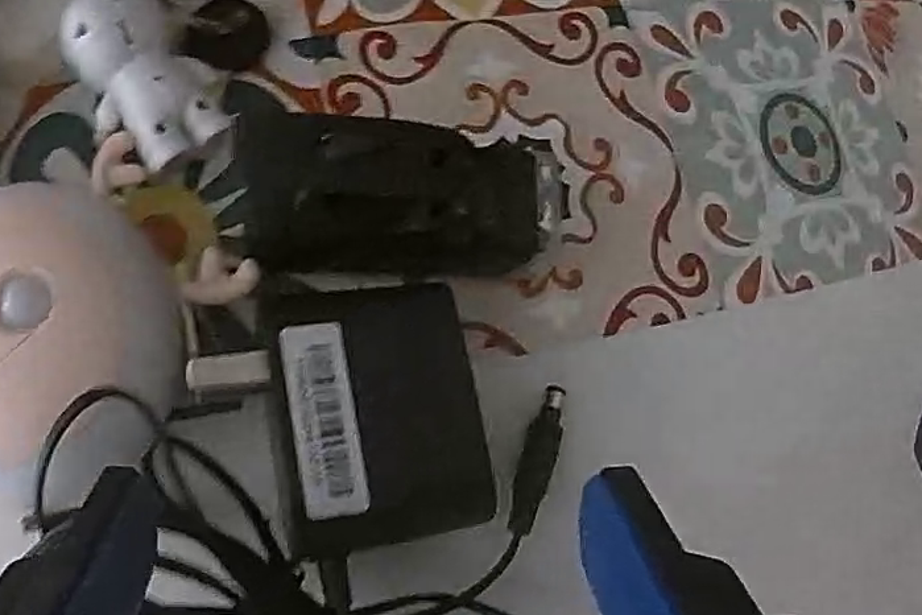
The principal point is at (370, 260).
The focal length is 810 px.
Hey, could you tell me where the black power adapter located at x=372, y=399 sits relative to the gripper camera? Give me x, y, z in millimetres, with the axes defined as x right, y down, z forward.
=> [1, 24, 155]
